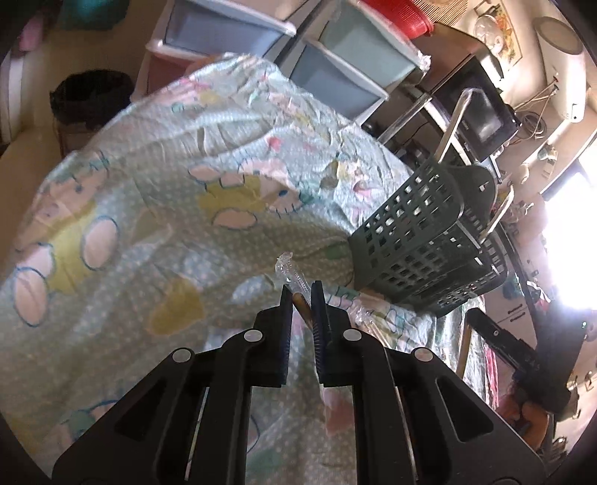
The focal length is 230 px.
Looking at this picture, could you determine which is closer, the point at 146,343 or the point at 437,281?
the point at 146,343

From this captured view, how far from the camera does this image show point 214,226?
148 millimetres

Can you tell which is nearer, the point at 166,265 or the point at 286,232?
the point at 166,265

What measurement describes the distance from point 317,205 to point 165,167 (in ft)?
0.47

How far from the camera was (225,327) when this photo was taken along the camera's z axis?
0.380 ft

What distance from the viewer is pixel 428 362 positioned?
0.06 meters

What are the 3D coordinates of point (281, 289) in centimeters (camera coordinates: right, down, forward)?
(-1.1, 3.4, 15.1)

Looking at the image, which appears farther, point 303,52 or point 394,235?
point 303,52

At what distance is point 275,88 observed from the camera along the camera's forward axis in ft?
1.17

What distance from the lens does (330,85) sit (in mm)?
543

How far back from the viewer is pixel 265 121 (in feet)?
0.90

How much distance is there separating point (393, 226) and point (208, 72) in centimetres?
34.1

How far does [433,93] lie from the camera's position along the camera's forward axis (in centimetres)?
55.8

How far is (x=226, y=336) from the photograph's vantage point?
0.11 metres

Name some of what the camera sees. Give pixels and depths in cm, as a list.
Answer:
- caddy [421,238]: 15.6 cm
- cloth [157,209]: 12.9 cm
- wrapped chopstick [295,281]: 13.9 cm

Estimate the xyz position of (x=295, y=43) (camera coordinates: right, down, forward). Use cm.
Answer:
(-0.7, -52.2, 45.4)

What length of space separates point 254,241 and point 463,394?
149 mm

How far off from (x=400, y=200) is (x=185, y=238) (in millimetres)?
176
